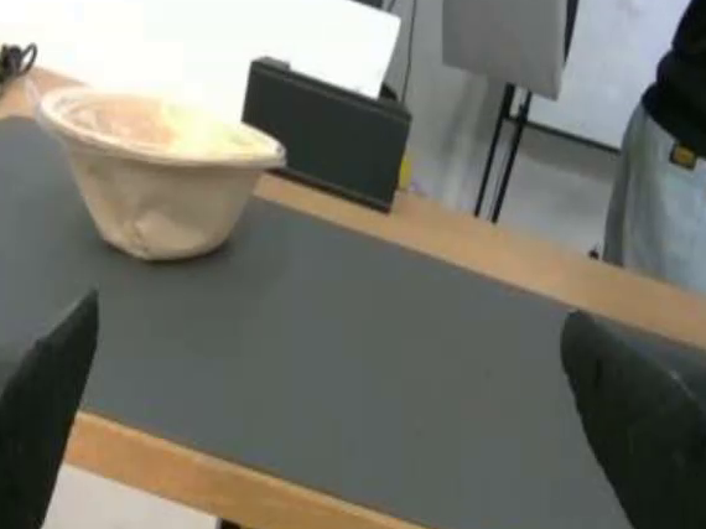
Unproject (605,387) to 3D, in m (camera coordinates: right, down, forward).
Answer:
(0.046, 0.017, 0.117)

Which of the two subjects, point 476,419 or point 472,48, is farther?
point 472,48

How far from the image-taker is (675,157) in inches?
54.32

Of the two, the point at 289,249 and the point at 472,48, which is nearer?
the point at 289,249

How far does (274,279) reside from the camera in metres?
0.462

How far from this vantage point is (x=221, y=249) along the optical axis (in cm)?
47.9

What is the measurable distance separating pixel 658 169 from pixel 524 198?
72.35 inches

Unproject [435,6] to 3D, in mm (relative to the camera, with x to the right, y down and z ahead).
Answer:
(400, -963, 3181)

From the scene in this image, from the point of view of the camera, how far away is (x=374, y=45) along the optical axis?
79.7 centimetres

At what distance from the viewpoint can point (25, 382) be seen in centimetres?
9.2

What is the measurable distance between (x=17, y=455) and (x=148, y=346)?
0.245 metres

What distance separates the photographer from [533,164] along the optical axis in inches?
126.00

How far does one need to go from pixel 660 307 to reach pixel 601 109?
2331mm

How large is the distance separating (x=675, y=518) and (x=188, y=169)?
1.079 feet

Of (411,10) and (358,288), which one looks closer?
(358,288)

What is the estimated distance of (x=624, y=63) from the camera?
2828 mm

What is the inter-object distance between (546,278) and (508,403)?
329 millimetres

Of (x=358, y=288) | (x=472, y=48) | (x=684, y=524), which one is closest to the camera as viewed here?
(x=684, y=524)

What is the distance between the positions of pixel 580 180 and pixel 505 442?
3.027m

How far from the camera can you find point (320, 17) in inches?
31.22

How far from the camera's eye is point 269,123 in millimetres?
731

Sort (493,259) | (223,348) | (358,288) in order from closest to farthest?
1. (223,348)
2. (358,288)
3. (493,259)

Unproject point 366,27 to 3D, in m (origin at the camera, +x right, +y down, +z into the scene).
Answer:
(0.014, -0.225, 0.798)
